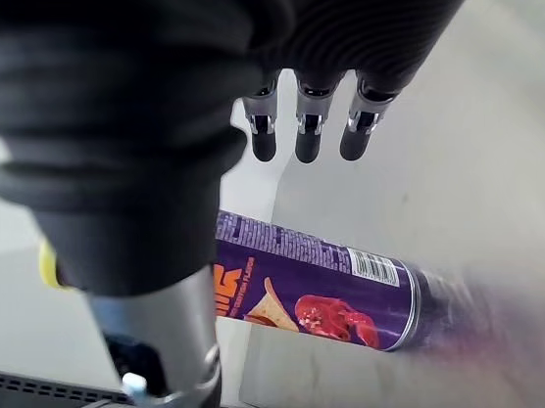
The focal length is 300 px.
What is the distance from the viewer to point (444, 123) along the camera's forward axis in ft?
0.868

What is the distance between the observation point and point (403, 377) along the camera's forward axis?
0.216 metres

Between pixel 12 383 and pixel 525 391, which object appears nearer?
pixel 525 391

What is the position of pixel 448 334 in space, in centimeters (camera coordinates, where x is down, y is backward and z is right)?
(8.9, -19.9, 12.0)

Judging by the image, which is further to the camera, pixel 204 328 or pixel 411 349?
pixel 411 349

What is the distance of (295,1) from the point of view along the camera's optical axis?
6.2 centimetres

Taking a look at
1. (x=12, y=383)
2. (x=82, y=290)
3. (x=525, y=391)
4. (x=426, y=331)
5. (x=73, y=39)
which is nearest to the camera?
(x=73, y=39)

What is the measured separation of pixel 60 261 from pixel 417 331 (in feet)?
0.765

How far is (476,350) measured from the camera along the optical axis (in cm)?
18.2

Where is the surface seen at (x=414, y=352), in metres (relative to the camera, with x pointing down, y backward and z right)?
(0.110, -0.215, 0.105)

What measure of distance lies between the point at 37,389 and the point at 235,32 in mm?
688

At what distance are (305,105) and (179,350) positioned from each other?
0.124 metres

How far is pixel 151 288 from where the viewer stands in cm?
6.1

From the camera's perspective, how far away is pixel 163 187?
0.170 ft

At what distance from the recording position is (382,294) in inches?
7.33

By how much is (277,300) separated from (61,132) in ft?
0.456

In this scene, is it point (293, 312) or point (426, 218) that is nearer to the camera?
point (293, 312)

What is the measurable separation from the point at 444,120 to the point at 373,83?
197 mm

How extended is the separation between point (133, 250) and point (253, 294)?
0.369 feet

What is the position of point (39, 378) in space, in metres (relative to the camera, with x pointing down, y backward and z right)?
(0.311, -0.502, -0.414)

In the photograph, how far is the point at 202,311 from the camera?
2.78 inches

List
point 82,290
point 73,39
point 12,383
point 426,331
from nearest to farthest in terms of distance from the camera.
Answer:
point 73,39, point 82,290, point 426,331, point 12,383

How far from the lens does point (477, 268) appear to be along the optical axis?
196mm
